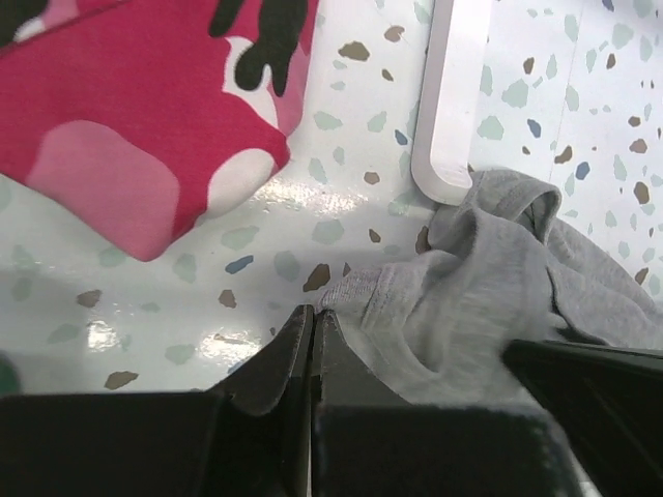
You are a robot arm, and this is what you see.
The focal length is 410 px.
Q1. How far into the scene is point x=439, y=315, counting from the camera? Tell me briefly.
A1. Point x=439, y=315 lies at roughly 199 millimeters from the camera.

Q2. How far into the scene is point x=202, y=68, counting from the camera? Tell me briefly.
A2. Point x=202, y=68 lies at roughly 166 millimeters from the camera.

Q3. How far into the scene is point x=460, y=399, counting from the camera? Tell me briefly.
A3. Point x=460, y=399 lies at roughly 198 millimeters from the camera.

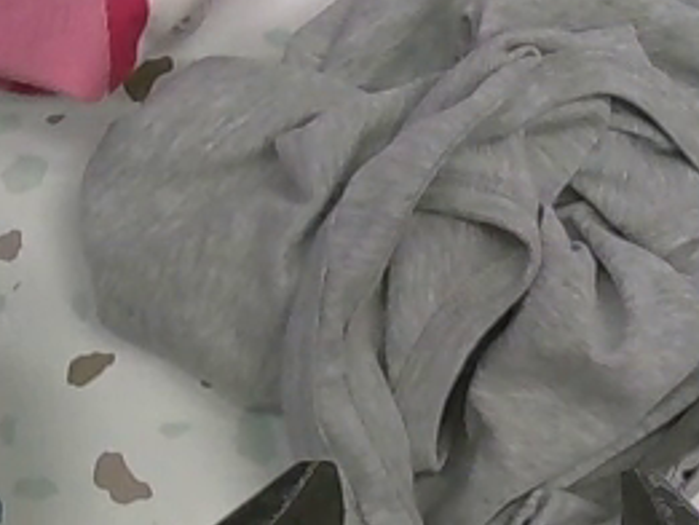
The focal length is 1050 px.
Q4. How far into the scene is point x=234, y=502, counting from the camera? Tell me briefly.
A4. Point x=234, y=502 lies at roughly 343 millimeters from the camera.

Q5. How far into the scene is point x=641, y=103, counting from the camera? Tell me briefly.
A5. Point x=641, y=103 lies at roughly 339 millimeters from the camera.

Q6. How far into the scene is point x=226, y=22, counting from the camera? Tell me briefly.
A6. Point x=226, y=22 lies at roughly 371 millimeters from the camera.

